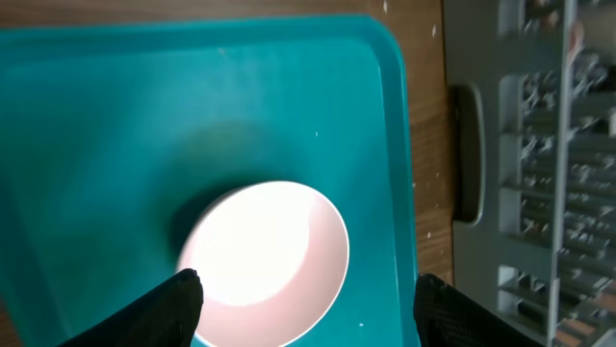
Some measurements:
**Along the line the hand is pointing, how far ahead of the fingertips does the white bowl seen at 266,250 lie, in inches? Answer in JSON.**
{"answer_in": 4.8}

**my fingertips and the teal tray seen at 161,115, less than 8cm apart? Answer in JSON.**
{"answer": false}

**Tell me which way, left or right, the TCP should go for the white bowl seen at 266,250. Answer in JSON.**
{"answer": "left"}

